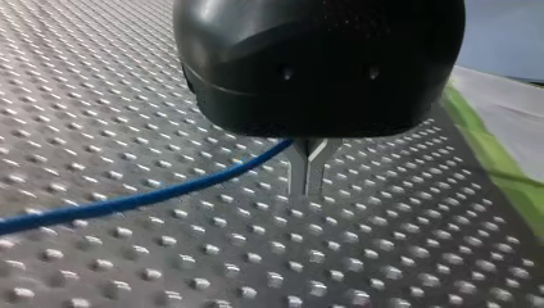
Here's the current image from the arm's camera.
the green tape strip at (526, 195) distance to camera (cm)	30
